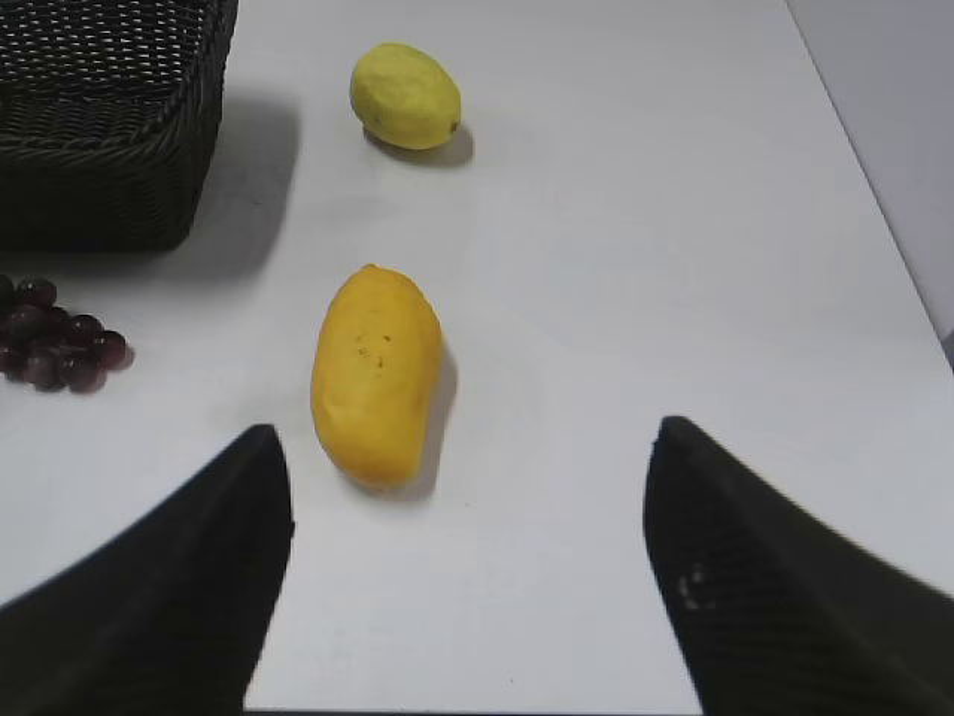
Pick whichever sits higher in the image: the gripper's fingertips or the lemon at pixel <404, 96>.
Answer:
the lemon at pixel <404, 96>
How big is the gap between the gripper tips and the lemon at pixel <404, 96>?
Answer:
about 388 millimetres
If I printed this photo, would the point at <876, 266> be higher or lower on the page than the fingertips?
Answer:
higher
